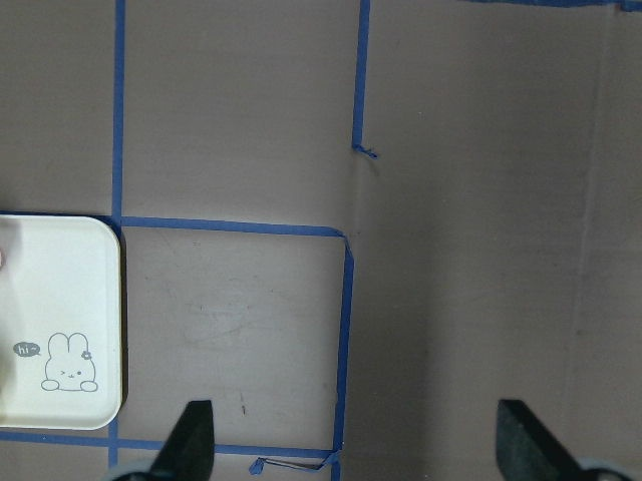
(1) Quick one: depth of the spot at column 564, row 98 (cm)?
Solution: 46.4 centimeters
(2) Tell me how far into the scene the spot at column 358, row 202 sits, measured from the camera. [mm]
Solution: 475 millimeters
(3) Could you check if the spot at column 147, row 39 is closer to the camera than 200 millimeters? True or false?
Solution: false
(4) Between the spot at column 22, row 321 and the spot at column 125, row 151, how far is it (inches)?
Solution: 8.3 inches
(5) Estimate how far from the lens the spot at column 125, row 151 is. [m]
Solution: 0.471 meters
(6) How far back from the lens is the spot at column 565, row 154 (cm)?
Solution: 47.0 centimeters
